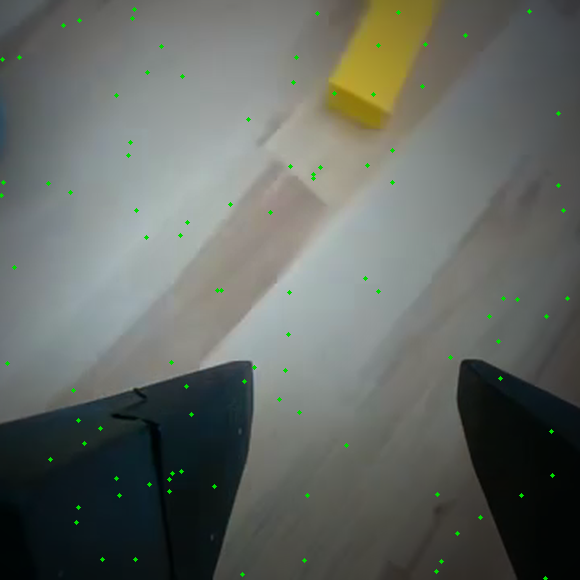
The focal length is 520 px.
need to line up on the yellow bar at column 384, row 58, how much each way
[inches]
0.7 inches to the right and 2.8 inches up
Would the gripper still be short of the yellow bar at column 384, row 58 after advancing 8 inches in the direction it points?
nope
